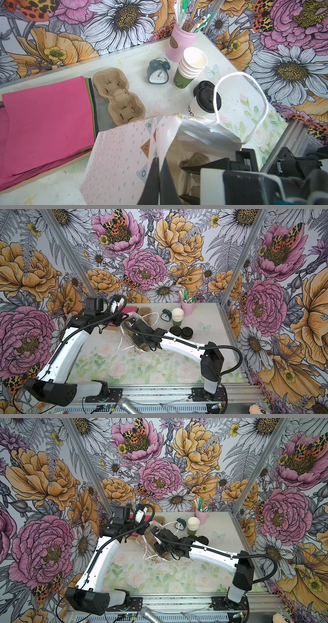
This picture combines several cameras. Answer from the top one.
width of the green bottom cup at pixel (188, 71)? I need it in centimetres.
Roughly 8.0 centimetres.
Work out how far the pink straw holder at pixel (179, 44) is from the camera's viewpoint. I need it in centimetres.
50.0 centimetres.
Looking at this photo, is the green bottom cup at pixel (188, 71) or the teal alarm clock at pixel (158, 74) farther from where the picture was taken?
The teal alarm clock is further.
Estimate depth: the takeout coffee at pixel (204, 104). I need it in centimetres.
About 37.1 centimetres from the camera.
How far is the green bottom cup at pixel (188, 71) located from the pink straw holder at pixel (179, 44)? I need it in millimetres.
Close to 165 millimetres.
